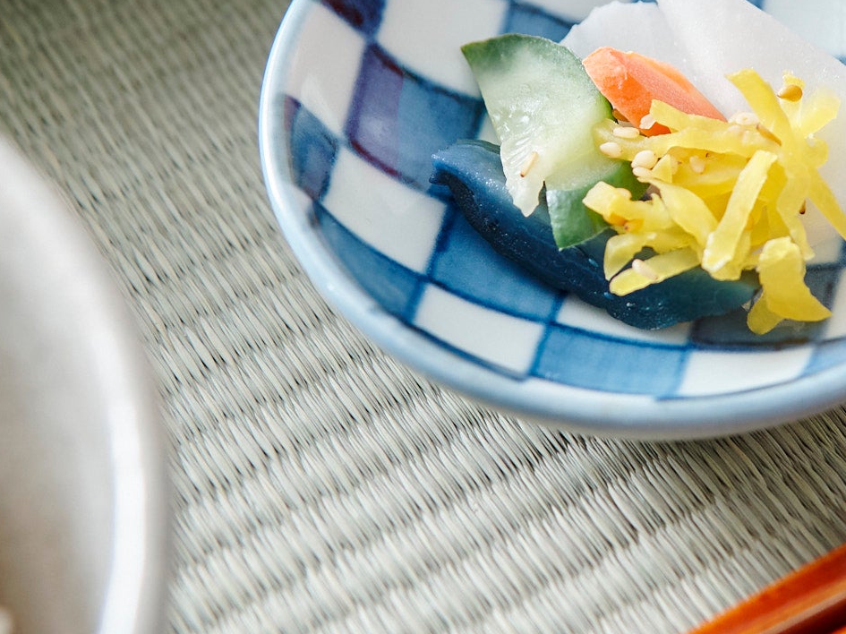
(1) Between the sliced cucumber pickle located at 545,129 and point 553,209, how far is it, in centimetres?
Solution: approx 1.1 centimetres
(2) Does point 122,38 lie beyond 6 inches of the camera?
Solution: yes
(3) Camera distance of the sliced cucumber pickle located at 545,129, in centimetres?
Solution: 28.7 centimetres.
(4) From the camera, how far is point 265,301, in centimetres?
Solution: Roughly 30.1 centimetres.
